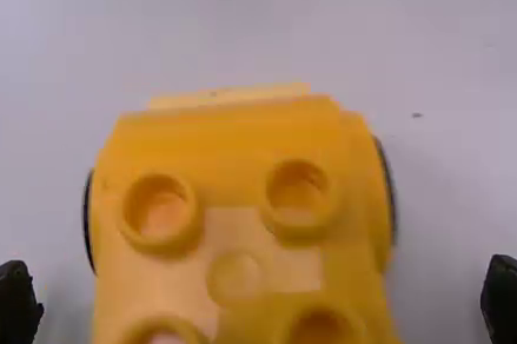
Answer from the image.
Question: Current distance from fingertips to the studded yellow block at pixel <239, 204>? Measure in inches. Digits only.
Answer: 1.3

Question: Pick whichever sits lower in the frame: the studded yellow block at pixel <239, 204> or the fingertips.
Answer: the fingertips

